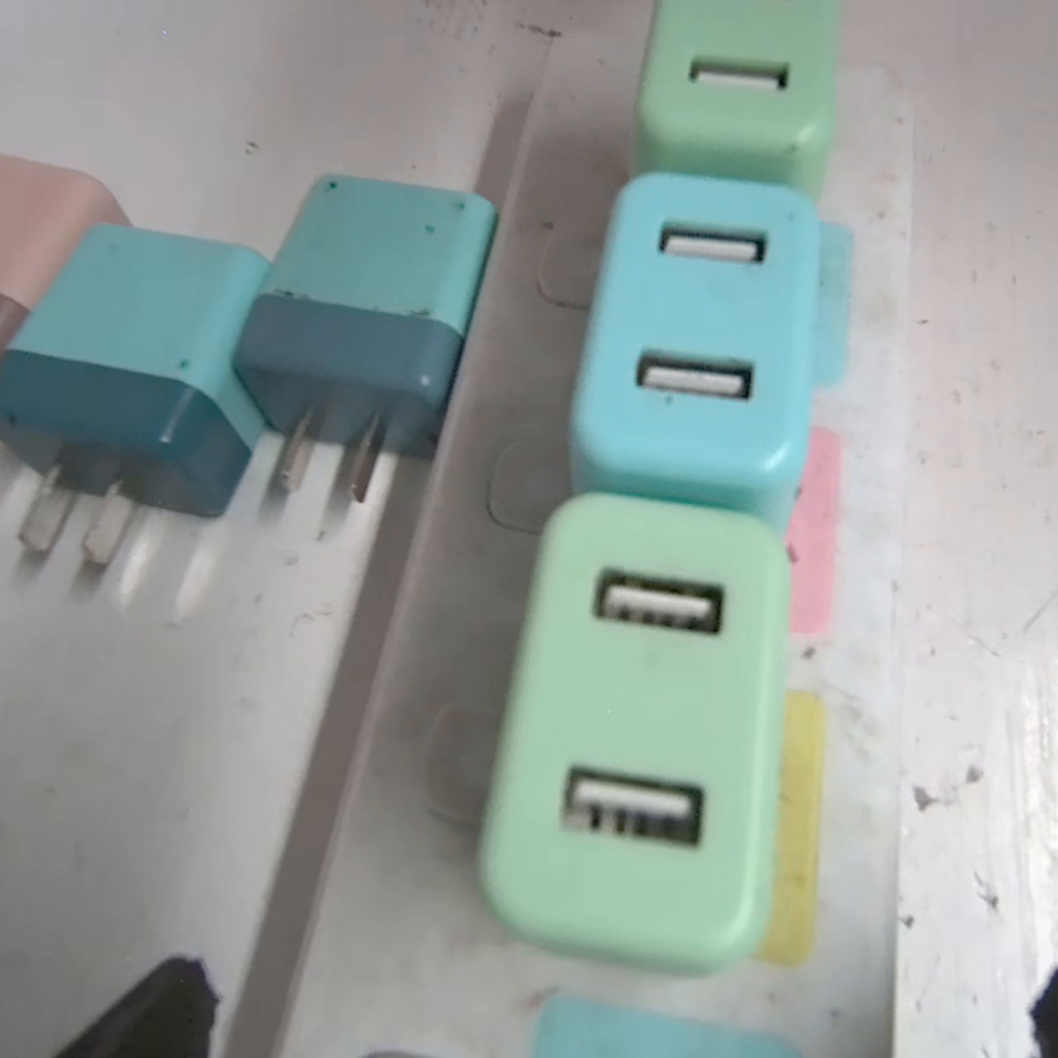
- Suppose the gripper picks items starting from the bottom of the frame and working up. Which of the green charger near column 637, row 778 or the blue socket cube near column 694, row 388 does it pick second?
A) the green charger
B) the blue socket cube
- B
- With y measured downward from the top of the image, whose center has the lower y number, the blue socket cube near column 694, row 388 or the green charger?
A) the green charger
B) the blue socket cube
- B
